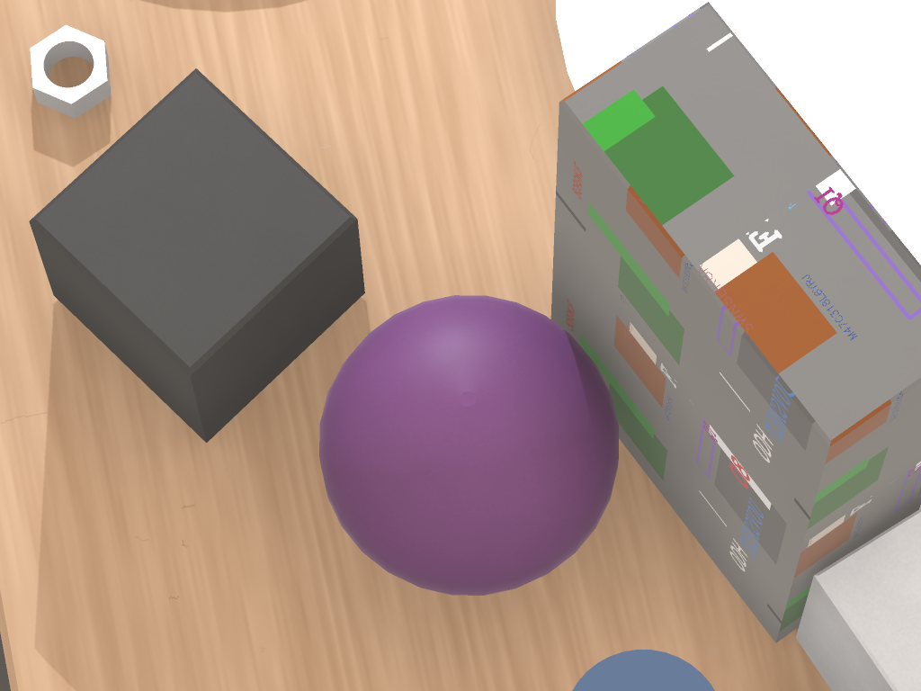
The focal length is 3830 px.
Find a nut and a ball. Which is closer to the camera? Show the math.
Nut: pixel (59, 50), depth ≈ 99.2 cm
Ball: pixel (469, 445), depth ≈ 88.8 cm
Depths: 88.8 < 99.2
Closer to the camera: ball
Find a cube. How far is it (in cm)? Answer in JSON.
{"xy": [201, 254], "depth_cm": 92.0}
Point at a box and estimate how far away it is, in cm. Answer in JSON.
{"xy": [739, 311], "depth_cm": 79.9}
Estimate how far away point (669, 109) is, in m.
0.81
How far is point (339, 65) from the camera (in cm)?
99.6
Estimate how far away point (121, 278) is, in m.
0.92
